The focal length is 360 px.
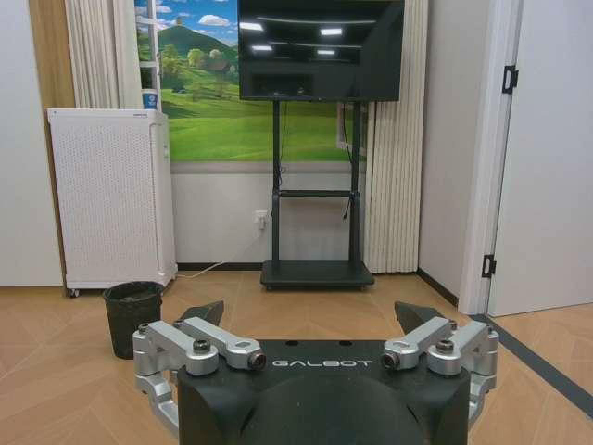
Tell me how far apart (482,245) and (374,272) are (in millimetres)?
800

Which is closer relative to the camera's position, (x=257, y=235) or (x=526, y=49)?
(x=526, y=49)

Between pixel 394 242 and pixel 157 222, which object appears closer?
pixel 157 222

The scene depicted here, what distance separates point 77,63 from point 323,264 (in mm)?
1957

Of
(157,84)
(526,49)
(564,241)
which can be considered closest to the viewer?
(526,49)

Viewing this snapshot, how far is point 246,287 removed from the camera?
7.427 feet

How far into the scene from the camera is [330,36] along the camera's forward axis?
6.805ft

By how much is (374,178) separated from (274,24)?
110.4cm

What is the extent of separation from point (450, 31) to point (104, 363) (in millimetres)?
2408

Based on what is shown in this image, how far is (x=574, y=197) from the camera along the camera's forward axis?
1863mm

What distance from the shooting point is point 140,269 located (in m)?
2.058

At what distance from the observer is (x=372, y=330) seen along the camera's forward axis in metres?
1.733

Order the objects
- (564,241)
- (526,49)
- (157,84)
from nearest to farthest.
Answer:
(526,49) → (564,241) → (157,84)

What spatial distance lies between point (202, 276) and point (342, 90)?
1.492 metres

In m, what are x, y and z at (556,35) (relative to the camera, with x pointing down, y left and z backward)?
(-0.880, -1.218, -1.665)

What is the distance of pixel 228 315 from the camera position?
176.1 centimetres

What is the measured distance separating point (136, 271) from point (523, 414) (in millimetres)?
1903

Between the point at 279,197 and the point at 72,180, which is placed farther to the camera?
the point at 279,197

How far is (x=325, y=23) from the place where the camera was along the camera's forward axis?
205.9 centimetres

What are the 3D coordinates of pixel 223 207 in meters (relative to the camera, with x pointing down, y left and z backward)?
(-0.127, 0.478, -2.504)

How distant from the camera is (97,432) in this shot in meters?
1.080

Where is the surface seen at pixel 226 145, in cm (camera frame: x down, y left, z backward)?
(-53.8, 44.4, -241.8)

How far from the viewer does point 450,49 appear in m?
2.035
